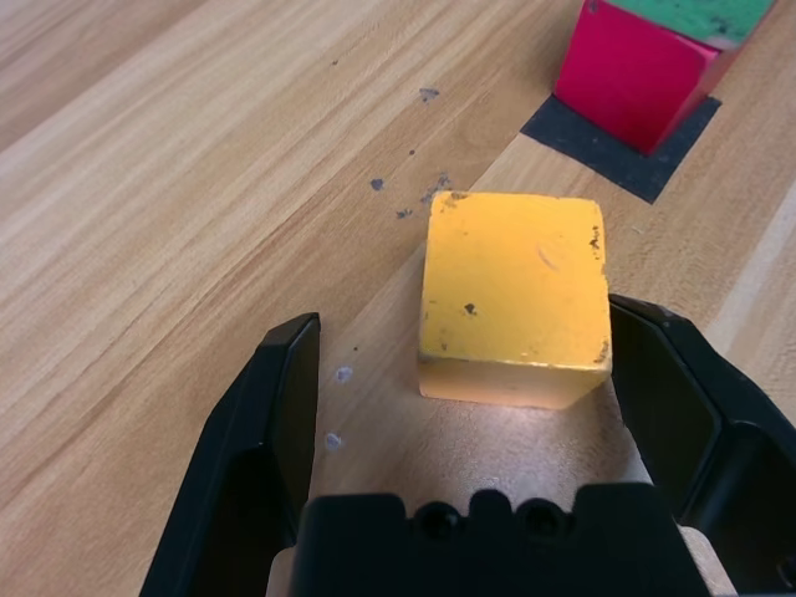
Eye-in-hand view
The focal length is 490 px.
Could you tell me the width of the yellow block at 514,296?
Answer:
approximately 0.037 m
